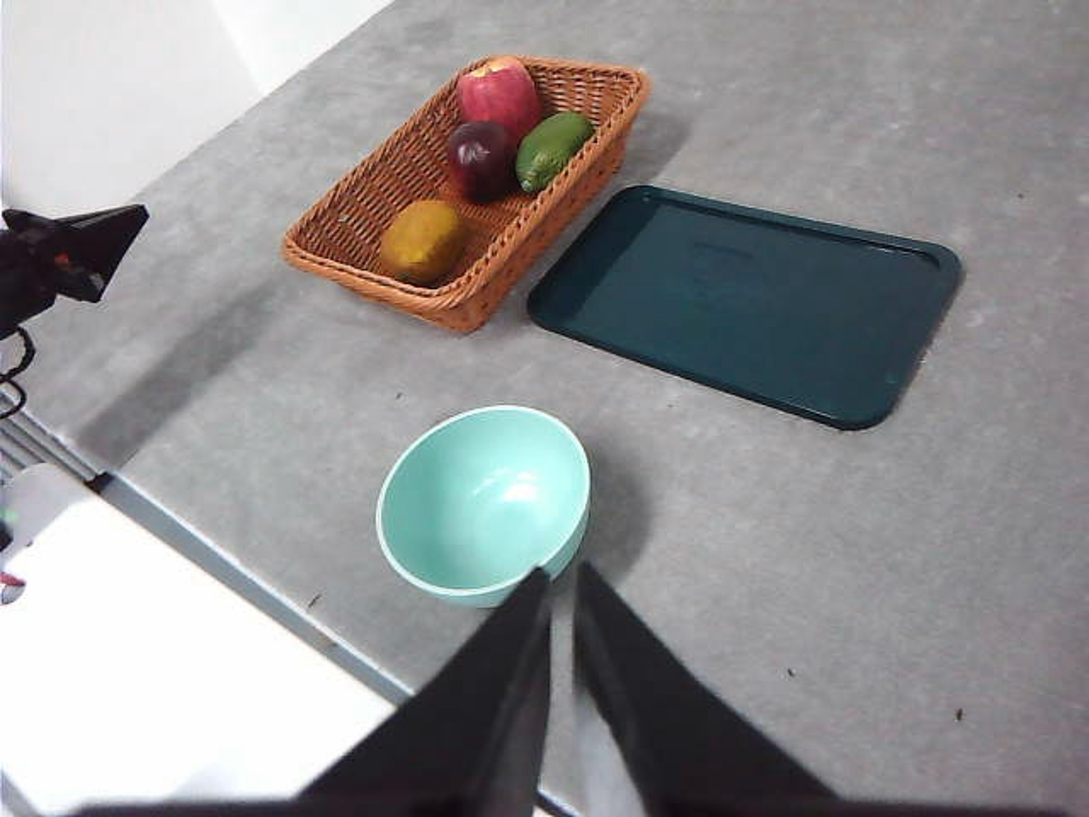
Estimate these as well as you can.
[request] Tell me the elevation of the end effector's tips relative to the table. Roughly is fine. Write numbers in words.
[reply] Two hundred seventy-six millimetres.
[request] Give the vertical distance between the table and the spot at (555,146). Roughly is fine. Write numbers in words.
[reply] Fifty-eight millimetres.
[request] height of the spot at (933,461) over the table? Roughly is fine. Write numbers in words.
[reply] Zero millimetres.
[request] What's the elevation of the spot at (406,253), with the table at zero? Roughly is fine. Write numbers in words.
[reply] Fifty-one millimetres.
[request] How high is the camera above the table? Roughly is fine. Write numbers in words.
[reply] Three hundred eighty-eight millimetres.
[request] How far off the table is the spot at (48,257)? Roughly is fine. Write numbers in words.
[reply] One hundred thirty-six millimetres.
